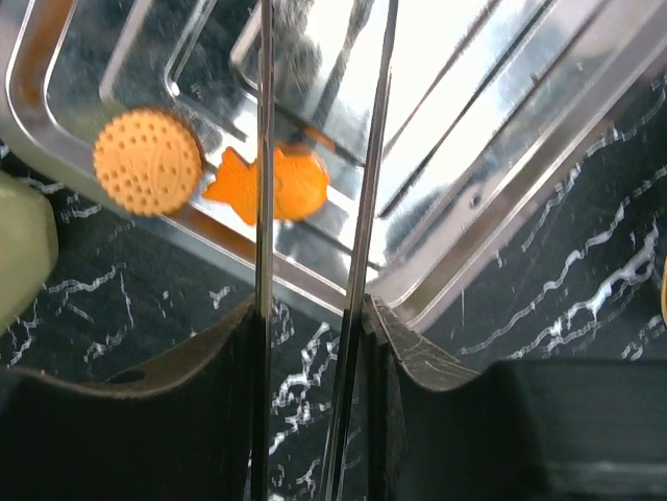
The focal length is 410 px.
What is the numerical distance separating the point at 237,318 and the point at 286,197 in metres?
0.100

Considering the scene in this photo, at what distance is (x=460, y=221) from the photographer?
236 mm

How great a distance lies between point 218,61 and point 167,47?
0.023m

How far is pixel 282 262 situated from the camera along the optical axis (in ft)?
0.775

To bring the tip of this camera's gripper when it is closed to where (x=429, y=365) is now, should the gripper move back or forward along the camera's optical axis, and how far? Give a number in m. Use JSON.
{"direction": "back", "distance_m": 0.070}

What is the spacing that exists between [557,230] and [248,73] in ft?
0.638

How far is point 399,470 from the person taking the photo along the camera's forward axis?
2.76 inches

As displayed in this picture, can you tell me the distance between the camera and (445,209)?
232mm

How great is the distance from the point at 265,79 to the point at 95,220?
0.118m

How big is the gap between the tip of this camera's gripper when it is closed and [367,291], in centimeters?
10.6

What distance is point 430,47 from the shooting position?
0.195 m

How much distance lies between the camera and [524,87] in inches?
8.11

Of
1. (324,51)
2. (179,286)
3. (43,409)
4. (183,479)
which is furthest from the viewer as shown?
(179,286)

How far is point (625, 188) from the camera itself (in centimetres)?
23.5

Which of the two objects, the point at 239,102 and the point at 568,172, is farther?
the point at 568,172

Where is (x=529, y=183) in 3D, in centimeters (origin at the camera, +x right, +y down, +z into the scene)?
(10.7, -3.9, 22.4)

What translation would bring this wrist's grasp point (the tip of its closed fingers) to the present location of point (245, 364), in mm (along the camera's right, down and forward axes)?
(-14, 11, -47)

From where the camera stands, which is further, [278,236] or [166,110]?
[278,236]

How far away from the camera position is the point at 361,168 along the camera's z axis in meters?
0.218

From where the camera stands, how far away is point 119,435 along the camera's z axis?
4.7cm

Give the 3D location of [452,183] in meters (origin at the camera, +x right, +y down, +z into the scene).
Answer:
(0.065, -0.039, 0.226)

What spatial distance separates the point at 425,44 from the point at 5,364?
1.012 feet

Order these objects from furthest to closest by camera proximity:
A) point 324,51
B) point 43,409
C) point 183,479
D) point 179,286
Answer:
1. point 179,286
2. point 324,51
3. point 183,479
4. point 43,409

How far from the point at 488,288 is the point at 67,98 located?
9.92 inches

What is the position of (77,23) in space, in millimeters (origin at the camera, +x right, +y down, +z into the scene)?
(-113, -102, 179)

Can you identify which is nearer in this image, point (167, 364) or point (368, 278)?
point (167, 364)

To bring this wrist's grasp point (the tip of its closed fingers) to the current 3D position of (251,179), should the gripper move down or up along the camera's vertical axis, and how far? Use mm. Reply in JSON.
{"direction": "up", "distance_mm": 54}
